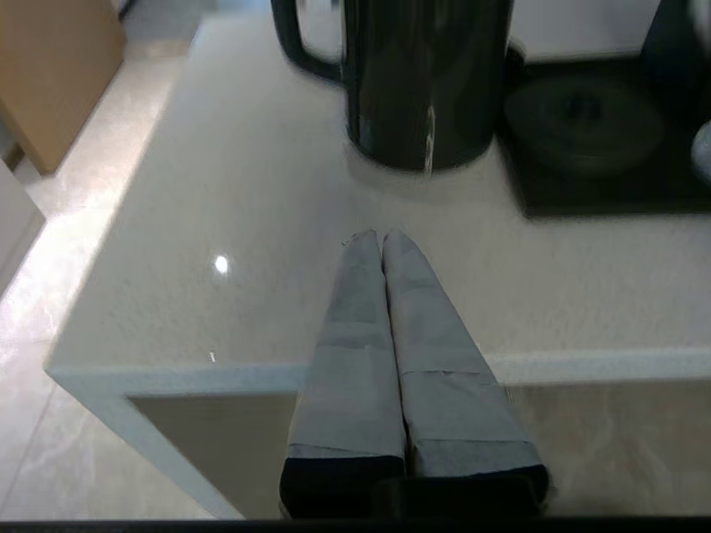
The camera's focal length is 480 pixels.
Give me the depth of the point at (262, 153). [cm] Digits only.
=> 48.1
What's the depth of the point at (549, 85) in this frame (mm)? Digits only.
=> 480
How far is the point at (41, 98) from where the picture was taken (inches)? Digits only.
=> 63.2
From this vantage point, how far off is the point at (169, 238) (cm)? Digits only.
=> 40.9
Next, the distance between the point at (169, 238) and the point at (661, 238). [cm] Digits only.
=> 39.8
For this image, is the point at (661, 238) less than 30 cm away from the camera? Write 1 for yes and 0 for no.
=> 0
